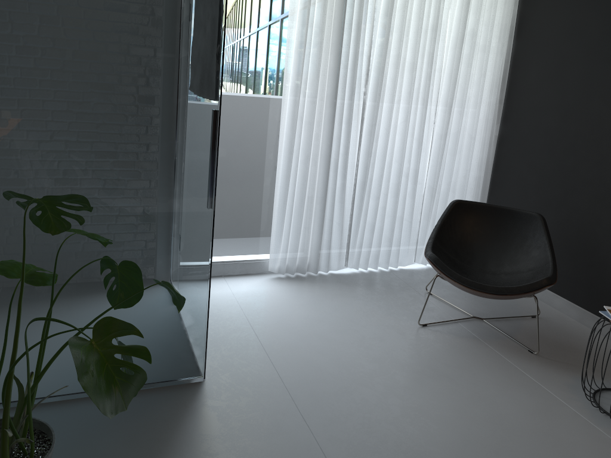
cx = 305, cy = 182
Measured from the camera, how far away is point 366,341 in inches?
118

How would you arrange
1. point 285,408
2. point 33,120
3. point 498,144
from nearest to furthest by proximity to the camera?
point 33,120 → point 285,408 → point 498,144

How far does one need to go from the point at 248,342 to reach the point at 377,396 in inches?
30.0

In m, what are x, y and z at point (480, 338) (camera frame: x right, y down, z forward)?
(1.05, 0.94, 3.15)

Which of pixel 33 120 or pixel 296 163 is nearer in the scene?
pixel 33 120

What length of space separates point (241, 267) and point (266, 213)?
0.42 m

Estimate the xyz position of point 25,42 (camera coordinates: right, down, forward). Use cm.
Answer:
(-101, -50, 191)

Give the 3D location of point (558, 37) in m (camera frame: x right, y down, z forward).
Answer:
(1.77, -1.01, 3.67)

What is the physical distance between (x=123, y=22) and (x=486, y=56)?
2.85 meters

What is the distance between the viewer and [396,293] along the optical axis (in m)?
3.70

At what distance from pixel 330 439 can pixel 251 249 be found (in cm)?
179

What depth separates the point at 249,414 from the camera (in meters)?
2.28

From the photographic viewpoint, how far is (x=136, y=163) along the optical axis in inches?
84.5

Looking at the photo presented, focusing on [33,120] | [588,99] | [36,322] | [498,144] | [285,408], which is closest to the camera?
[33,120]

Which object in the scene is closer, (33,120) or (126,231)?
(33,120)

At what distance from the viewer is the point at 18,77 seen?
1.92m

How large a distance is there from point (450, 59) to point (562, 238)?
1497 millimetres

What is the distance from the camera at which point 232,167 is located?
11.8 feet

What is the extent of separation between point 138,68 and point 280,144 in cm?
158

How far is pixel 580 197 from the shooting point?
138 inches

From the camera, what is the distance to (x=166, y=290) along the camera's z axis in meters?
2.32

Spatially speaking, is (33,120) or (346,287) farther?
(346,287)

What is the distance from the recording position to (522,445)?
2.25m
